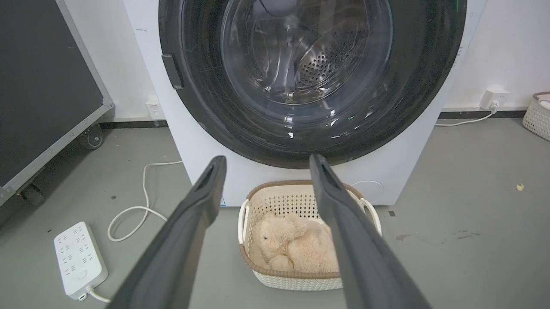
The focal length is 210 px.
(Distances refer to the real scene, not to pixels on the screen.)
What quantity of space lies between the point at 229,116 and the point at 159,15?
0.202m

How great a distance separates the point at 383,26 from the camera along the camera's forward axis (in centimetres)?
35.8

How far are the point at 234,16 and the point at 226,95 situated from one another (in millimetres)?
142

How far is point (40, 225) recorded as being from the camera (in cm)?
69.4

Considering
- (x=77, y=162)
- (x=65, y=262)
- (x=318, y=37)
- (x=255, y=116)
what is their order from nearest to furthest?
1. (x=318, y=37)
2. (x=255, y=116)
3. (x=65, y=262)
4. (x=77, y=162)

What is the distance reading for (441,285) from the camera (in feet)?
1.594

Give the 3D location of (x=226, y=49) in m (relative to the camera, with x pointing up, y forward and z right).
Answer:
(0.192, 0.397, -0.088)

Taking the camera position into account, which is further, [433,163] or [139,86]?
[139,86]

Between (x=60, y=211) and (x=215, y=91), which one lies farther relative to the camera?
(x=60, y=211)

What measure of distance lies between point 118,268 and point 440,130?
53.68 inches

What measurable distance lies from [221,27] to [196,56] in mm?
70

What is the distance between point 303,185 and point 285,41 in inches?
13.98

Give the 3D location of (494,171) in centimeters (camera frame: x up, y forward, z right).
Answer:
(-8.2, 75.0, 84.5)

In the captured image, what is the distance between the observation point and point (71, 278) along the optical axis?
0.522m

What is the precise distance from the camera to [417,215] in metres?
0.641

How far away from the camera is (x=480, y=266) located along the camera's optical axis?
50.9 centimetres

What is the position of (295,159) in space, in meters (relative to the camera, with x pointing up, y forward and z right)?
(-0.021, 0.476, 0.052)

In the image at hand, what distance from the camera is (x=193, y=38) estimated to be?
0.355 meters

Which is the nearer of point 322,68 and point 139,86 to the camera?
point 322,68

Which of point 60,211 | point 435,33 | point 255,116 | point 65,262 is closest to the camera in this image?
point 435,33

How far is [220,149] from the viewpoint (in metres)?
0.518

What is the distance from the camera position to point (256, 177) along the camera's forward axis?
0.578m

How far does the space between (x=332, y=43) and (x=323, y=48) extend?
0.018m
